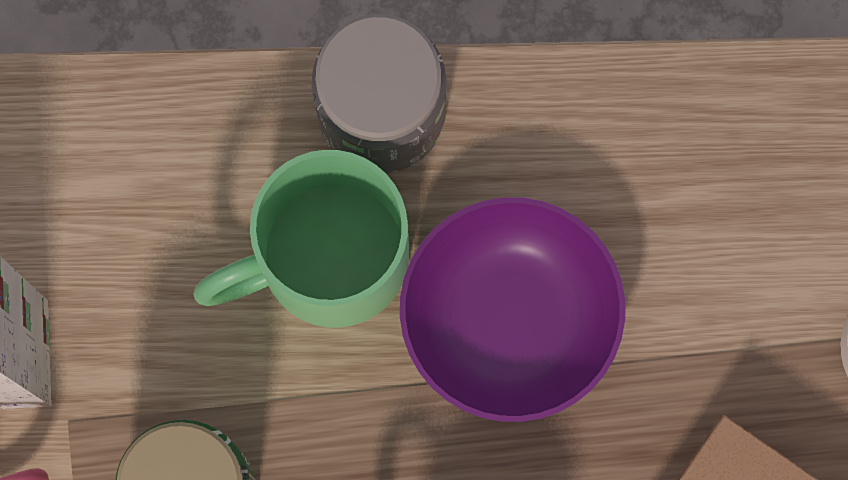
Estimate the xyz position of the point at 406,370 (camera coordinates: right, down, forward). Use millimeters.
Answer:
(-9, 68, 1627)

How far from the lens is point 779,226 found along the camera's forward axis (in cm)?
163.7

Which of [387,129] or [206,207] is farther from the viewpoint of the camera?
[206,207]

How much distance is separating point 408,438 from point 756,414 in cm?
18.2

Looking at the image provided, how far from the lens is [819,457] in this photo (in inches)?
63.75

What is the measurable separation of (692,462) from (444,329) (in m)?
0.148

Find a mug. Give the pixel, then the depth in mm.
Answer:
(322, 242), 1632 mm

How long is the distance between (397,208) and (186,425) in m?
0.151

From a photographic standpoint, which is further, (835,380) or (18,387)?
(835,380)

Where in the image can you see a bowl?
(512, 309)

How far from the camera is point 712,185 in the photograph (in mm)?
1640

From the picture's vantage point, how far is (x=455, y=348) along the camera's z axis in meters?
1.621

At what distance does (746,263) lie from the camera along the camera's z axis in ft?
5.362

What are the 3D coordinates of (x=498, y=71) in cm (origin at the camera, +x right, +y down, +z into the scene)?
(3.9, -8.9, 164.8)

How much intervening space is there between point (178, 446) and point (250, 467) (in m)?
0.081

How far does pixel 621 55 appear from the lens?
5.411 ft

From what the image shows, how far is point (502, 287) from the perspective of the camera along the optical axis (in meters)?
1.627

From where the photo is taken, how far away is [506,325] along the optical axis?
162.5 cm
